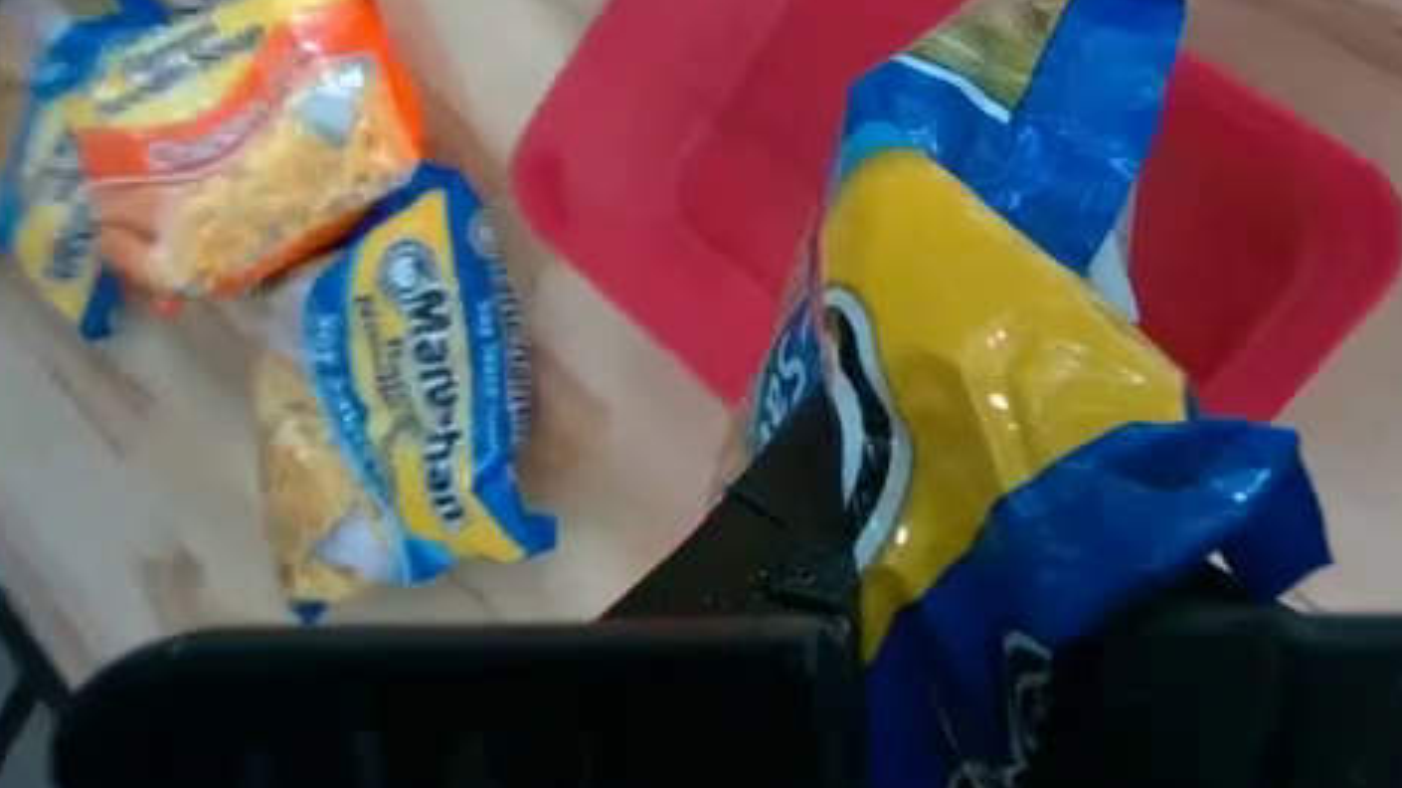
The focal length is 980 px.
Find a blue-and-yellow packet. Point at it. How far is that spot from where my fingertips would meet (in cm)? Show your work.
Where the fingertips would meet: pixel (909, 432), depth ≈ 10.9 cm
Blue-and-yellow packet: pixel (395, 365), depth ≈ 31.3 cm
Forward = object depth − fingertip depth = 31.3 − 10.9 = 20.4 cm
Right of the fingertips ≈ -14.6 cm
Down from the fingertips ≈ 1.4 cm
Distance = √(forward² + right² + down²) = √(20.4² + (-14.6)² + 1.4²) = 25.1 cm
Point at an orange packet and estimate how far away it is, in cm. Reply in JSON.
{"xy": [243, 120], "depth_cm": 33.7}
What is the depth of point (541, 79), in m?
0.333
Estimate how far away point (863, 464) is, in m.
0.081
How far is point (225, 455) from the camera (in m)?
0.389
